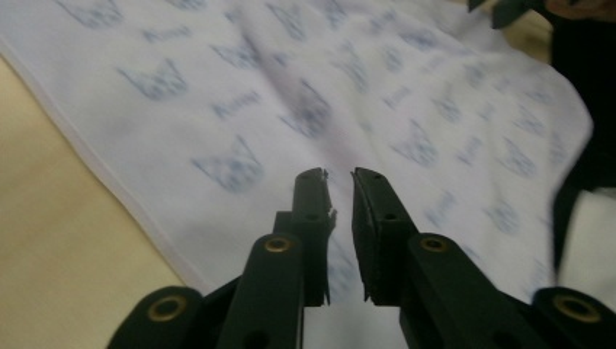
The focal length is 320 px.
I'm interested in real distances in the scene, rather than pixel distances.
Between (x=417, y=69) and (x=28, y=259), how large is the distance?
0.817 ft

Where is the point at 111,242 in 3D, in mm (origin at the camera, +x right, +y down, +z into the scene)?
(-80, 27, 127)

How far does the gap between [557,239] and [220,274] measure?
0.837 ft

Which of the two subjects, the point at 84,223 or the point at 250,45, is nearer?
the point at 84,223

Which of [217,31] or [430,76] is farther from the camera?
[430,76]

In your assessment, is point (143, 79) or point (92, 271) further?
point (143, 79)

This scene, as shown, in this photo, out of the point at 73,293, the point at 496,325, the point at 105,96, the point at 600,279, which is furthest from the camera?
the point at 600,279

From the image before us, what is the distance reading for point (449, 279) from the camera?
2.24 inches

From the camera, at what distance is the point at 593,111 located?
38.3 centimetres

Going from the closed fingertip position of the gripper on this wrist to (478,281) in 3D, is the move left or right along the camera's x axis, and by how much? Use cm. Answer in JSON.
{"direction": "right", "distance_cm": 2.1}

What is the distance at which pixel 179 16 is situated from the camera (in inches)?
7.36

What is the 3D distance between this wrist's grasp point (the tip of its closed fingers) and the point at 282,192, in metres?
0.039

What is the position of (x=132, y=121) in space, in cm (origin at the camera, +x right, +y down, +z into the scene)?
(-7.8, -2.4, 13.9)

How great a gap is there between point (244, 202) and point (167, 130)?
5.1 centimetres

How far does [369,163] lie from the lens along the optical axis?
0.172 metres

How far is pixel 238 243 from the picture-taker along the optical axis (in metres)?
0.124

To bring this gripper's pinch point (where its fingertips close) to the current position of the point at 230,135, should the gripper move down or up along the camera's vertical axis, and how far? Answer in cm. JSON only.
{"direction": "up", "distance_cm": 2.7}

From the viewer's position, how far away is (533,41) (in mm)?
337

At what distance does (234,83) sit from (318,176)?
0.319 ft

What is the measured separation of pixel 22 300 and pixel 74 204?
3.7cm

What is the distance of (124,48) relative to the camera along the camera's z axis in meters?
0.164

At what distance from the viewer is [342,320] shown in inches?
4.90

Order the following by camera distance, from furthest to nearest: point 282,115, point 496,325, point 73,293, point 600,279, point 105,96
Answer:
1. point 600,279
2. point 282,115
3. point 105,96
4. point 73,293
5. point 496,325

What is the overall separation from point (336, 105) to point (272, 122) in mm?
41

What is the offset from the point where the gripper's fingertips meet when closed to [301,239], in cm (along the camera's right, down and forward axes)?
(-1.1, 0.8, -3.6)

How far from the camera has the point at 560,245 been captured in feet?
0.773

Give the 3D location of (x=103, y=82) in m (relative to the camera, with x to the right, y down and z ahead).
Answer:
(-0.098, -0.044, 0.150)
